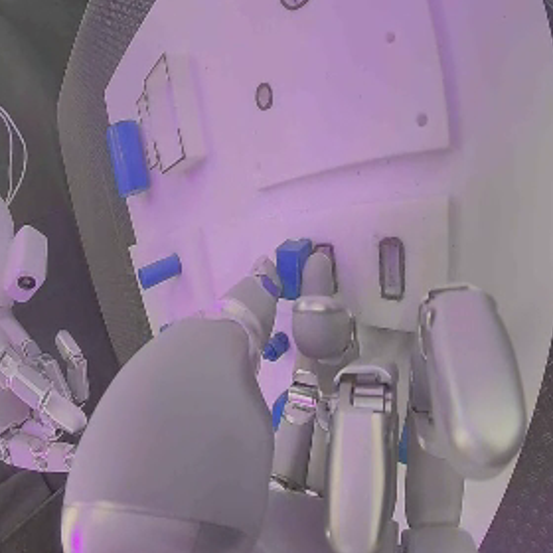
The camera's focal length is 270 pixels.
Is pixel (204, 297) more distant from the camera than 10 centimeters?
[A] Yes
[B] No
A
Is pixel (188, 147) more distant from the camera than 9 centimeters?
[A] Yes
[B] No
A
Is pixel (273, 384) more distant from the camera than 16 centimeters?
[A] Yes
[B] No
A
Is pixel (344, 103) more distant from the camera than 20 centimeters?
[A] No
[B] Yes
A
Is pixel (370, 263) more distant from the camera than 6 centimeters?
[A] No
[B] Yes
B
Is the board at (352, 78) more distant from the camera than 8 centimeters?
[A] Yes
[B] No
A
